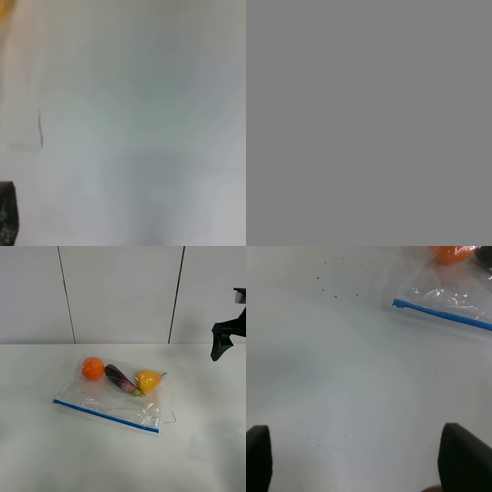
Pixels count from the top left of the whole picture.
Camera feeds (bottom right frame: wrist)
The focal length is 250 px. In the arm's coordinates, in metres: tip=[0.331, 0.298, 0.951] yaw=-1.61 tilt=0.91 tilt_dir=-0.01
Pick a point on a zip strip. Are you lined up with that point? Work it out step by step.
Zip strip: pixel (447, 315)
Where the gripper would land if lowered vertically: (349, 486)
Error right in the image ≈ 0.157 m
Error up in the image ≈ 0.242 m
Image right, in the arm's axes = (cos(yaw), sin(yaw)) = (cos(-1.61), sin(-1.61)) = (-0.039, -0.999)
Image up, in the arm's axes = (-sin(yaw), cos(yaw)) = (0.999, -0.039)
Move = error right × image right + error up × image up = 0.157 × (-0.039, -0.999) + 0.242 × (0.999, -0.039) = (0.236, -0.166) m
Target = tip + move = (0.331, 0.298) + (0.236, -0.166) = (0.567, 0.132) m
Length of the move = √(0.236² + (-0.166)²) = 0.289 m
Lined up (within 0.02 m)? 0.289 ≥ 0.02, so no
